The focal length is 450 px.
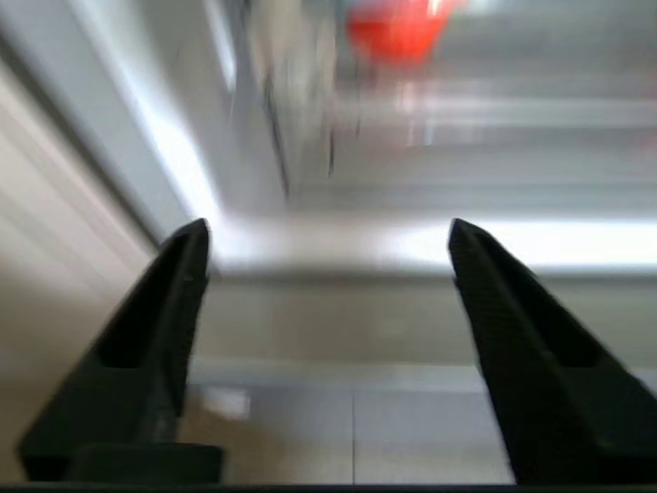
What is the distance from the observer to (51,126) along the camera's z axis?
227 millimetres

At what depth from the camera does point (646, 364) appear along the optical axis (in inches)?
11.01

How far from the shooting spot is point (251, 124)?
240mm

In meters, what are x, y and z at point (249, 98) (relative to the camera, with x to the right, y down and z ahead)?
(-0.041, -0.076, 0.229)

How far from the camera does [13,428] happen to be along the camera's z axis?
964 millimetres

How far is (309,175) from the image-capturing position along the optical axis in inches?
10.71

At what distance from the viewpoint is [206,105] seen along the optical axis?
212mm

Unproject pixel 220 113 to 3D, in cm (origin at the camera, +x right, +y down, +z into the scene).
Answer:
(-5.4, -6.6, 22.2)

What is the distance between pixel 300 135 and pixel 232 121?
0.159 ft

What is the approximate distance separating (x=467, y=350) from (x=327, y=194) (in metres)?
0.13

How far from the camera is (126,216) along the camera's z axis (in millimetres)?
310

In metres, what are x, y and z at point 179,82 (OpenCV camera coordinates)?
(-0.065, -0.071, 0.192)

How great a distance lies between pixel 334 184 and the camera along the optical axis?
0.27m

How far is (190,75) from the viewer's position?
7.64 inches
